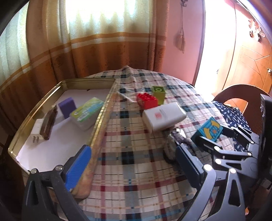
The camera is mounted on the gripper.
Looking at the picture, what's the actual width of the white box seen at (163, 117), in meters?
That'd be about 0.044 meters.
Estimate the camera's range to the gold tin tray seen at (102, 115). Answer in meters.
Around 0.172 meters.
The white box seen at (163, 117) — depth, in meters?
Roughly 0.173 meters from the viewpoint.
